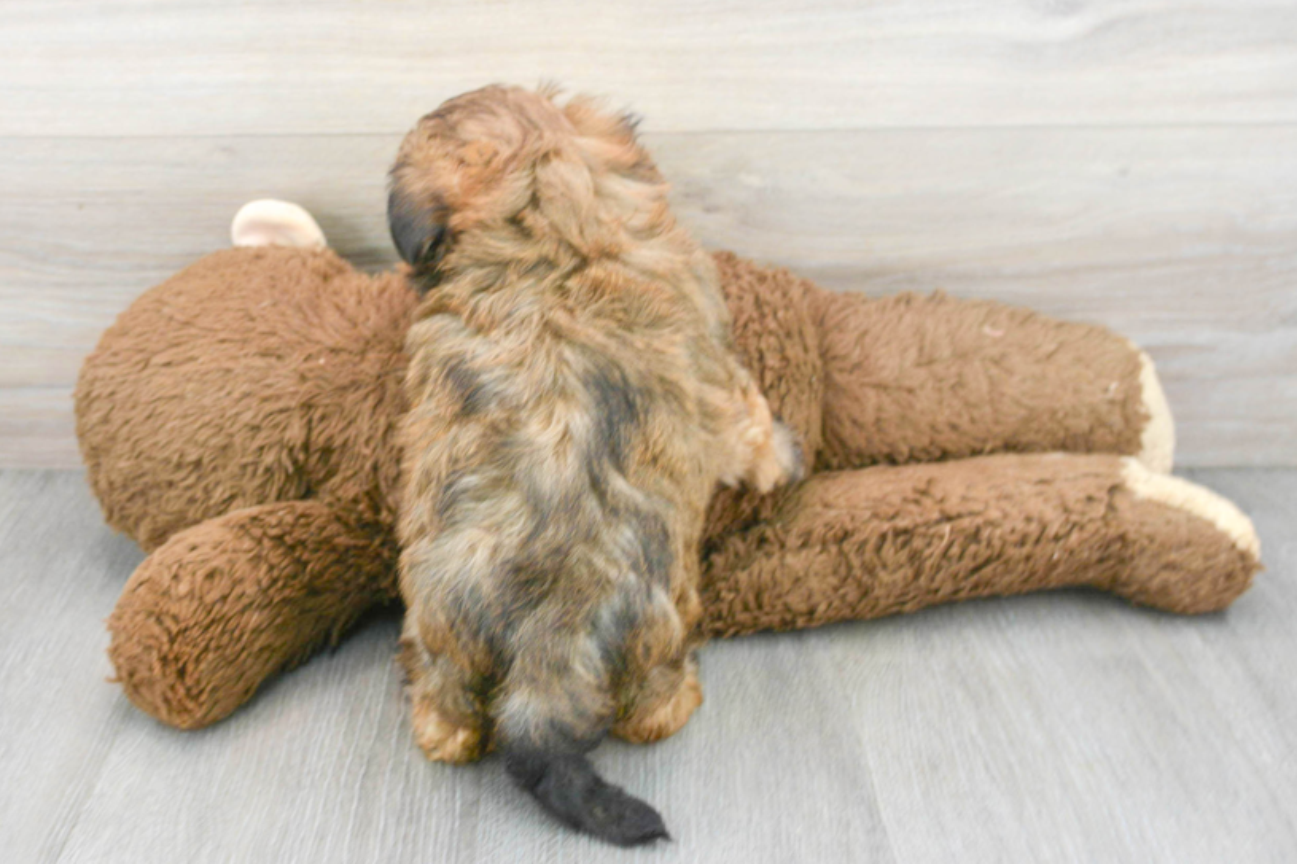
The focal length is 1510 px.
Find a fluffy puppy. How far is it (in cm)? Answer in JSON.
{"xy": [560, 443], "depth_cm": 51.3}
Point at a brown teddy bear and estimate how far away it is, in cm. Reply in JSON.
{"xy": [855, 537], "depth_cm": 61.2}
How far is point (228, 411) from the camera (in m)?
0.615
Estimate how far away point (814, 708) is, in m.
0.580
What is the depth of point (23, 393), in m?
0.739
